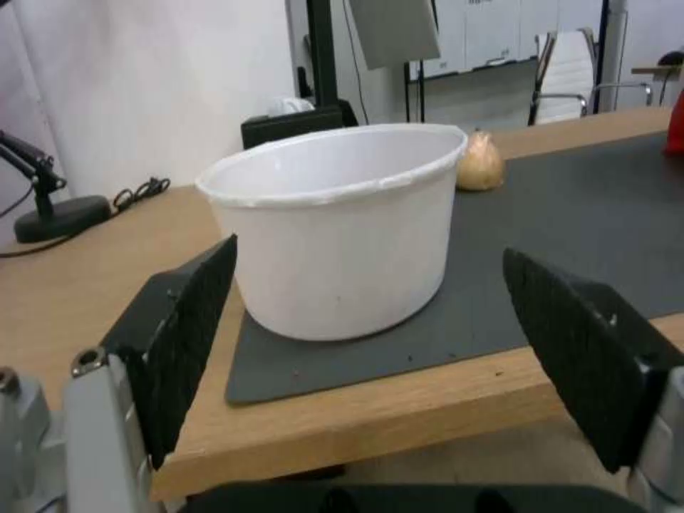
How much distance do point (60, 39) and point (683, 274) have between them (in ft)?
3.336

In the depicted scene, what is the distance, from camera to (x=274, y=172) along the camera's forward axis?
38.1 cm

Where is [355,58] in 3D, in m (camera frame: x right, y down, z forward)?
(0.115, -1.171, 2.732)

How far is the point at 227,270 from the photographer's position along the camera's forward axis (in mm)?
117

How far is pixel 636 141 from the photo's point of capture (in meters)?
0.589

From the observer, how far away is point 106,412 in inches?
2.46

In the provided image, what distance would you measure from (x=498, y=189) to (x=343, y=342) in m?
0.333

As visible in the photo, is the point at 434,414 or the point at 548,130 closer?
the point at 434,414

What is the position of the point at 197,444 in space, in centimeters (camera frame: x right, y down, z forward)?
(-8.5, 8.4, 20.4)

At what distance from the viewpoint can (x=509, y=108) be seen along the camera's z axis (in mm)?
3159

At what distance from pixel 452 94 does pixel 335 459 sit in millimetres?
3238

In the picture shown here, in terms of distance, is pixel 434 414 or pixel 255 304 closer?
pixel 434 414

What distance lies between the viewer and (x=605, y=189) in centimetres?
42.9

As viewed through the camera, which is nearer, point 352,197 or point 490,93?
point 352,197

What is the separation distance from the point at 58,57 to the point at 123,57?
13.2 centimetres

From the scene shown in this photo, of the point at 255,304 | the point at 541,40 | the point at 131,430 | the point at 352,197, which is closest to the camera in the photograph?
the point at 131,430

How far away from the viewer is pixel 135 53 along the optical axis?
2.395 ft

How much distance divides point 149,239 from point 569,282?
54.9cm

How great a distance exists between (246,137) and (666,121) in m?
0.828

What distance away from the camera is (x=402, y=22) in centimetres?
175.6

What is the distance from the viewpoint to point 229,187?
1.069 ft

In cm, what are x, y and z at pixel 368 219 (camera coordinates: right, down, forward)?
(1.6, -1.7, 21.1)

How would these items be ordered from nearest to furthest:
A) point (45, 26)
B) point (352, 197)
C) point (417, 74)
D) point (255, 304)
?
point (352, 197) → point (255, 304) → point (45, 26) → point (417, 74)
